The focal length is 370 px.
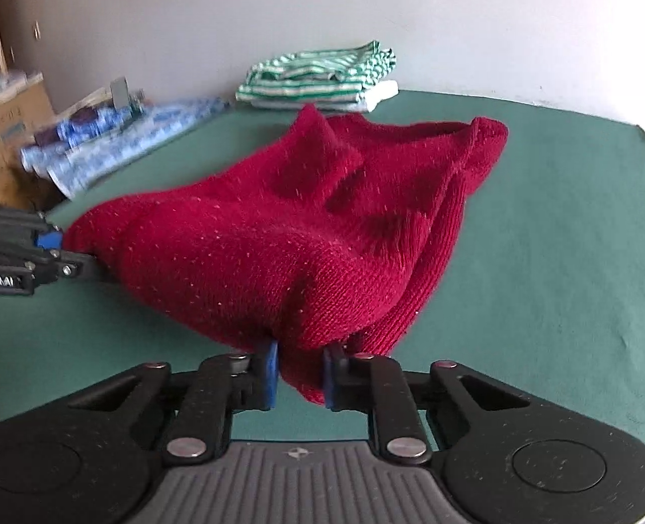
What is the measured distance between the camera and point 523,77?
539mm

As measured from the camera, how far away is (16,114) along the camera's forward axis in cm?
83.3

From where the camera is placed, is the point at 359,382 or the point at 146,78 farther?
the point at 146,78

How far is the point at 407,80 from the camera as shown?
654mm

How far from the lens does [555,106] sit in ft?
1.77

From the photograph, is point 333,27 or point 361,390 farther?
point 333,27

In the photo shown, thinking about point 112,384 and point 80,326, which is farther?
point 80,326

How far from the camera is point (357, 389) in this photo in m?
0.09

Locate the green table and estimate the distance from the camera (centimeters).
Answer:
(574, 246), 28.0 centimeters

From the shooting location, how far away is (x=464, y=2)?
0.50 m

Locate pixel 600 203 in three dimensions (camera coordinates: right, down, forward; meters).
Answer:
(0.310, -0.059, 0.326)

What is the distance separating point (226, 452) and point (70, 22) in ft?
5.01

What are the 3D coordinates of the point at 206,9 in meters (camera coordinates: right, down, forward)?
(-0.276, -0.608, 0.723)

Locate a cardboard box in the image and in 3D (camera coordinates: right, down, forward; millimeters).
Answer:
(8, 121), at (-1000, -439, 815)

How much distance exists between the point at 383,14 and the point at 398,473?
2.420 feet

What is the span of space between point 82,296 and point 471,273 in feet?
1.10

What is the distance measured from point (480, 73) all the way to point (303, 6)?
1.245ft

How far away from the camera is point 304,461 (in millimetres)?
54

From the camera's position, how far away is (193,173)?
454mm
